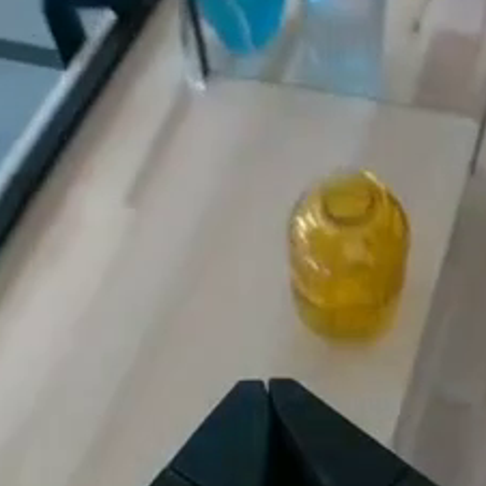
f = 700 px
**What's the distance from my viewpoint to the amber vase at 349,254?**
33.8 cm

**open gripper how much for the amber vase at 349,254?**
5.9 cm

